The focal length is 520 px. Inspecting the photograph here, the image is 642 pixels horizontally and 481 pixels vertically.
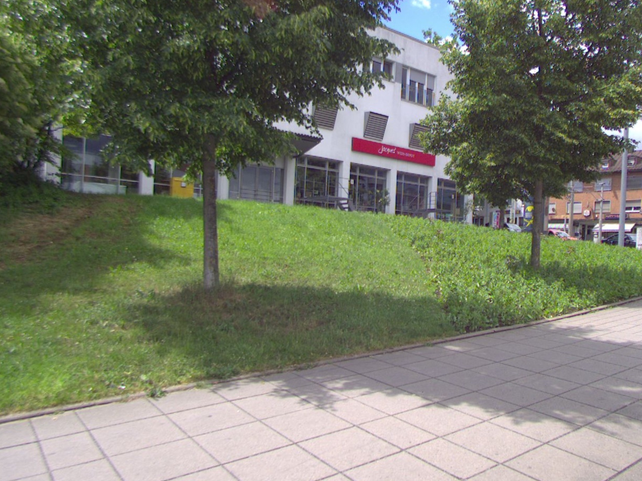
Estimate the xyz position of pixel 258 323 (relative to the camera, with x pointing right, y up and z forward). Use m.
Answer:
(-0.73, -0.96, 6.36)

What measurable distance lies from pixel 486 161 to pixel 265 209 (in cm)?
829

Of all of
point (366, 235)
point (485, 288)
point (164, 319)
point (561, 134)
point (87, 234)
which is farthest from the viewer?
point (366, 235)

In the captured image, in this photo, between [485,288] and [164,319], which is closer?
[164,319]

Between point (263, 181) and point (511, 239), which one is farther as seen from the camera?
point (263, 181)

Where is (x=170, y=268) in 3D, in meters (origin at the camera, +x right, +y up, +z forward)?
(-2.61, -0.47, 9.55)

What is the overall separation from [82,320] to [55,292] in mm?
1370

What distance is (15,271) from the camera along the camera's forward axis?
26.3 feet

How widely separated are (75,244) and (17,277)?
8.35 ft

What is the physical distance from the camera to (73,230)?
11.3 m

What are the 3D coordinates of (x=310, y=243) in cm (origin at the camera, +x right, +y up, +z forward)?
(-23, -9, 1311)

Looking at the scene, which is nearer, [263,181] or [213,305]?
[213,305]

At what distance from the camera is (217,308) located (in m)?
6.89

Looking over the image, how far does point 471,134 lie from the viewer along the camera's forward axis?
38.8ft

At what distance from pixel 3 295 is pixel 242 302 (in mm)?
2862

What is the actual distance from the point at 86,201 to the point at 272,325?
32.7 feet

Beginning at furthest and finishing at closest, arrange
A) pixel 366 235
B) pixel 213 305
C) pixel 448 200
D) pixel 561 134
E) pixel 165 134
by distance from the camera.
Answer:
pixel 448 200 → pixel 366 235 → pixel 561 134 → pixel 213 305 → pixel 165 134

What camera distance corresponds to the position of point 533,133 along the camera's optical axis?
10.9 meters

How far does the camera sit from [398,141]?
110 ft

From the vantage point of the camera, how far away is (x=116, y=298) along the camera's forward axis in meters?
7.02

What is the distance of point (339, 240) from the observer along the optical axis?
554 inches

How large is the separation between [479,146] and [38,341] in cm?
897

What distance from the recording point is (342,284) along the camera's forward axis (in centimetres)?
909
